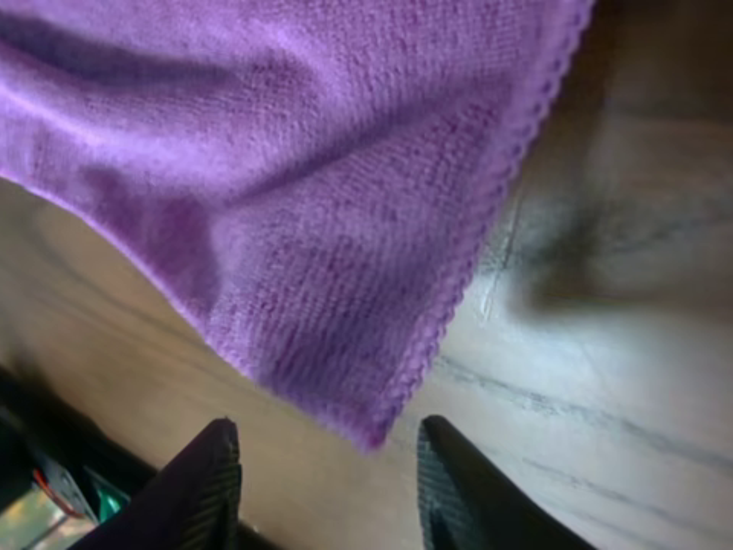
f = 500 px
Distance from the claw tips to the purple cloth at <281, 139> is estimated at 67 millimetres.
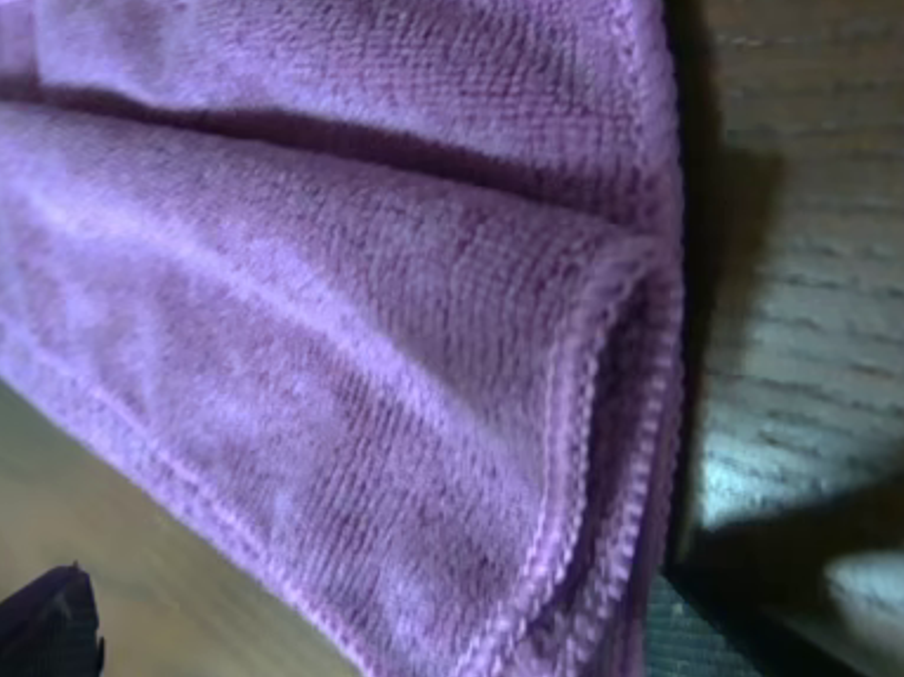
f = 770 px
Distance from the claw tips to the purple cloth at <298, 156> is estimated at 73 millimetres.
